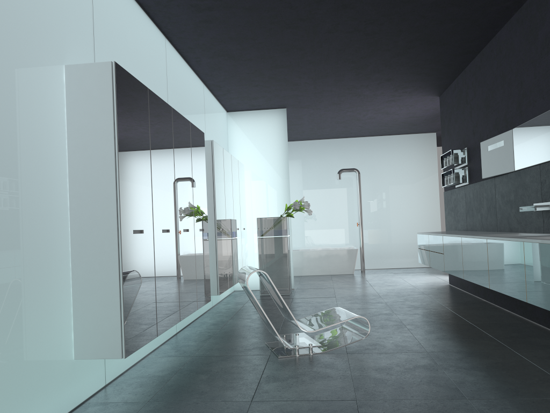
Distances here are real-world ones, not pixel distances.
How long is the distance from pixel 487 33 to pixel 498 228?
2678mm

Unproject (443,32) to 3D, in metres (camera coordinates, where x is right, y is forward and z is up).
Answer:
(2.25, 6.37, 2.46)

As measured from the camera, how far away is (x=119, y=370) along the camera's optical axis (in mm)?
4318

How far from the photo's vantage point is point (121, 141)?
362 cm

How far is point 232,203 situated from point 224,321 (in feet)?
7.35

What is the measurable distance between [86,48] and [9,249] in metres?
1.94

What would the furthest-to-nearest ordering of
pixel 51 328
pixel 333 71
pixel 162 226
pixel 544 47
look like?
pixel 333 71 > pixel 544 47 > pixel 162 226 > pixel 51 328

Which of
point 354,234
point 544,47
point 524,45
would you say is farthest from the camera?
point 354,234

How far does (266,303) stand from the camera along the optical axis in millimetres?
8146

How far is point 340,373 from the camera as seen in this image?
4093 millimetres

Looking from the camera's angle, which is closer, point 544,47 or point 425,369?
point 425,369

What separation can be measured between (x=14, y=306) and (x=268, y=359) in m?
2.47

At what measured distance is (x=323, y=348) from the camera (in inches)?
191

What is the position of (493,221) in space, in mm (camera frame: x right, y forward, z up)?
(3163, 6882, -71)

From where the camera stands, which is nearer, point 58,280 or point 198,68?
point 58,280

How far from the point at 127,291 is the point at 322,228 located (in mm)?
10348

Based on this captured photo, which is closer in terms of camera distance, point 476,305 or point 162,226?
point 162,226

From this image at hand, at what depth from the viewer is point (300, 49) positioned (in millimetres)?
6759

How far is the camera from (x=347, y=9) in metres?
5.58

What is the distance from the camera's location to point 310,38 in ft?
20.9

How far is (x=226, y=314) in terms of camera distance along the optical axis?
7205 millimetres

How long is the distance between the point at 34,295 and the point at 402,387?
274cm

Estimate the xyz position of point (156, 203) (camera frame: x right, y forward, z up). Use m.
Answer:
(-1.08, 4.31, 0.12)
